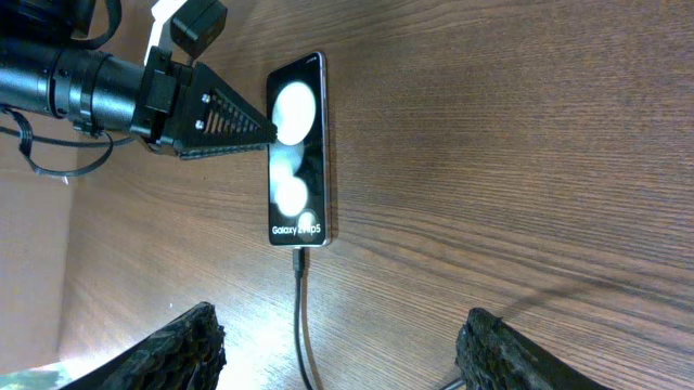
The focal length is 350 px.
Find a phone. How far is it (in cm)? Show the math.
Position in the image: (297, 103)
Edge pixels: (296, 61), (300, 246)
Size in the image = sqrt((300 - 296)^2 + (246 - 61)^2) = 185 px
Physical size: about 16.6 cm
Distance = focal length * physical size / size in the image = 350 * 16.6 / 185 = 31.4 cm
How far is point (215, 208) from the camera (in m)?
0.397
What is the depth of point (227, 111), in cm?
27.6
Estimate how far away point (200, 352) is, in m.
0.084
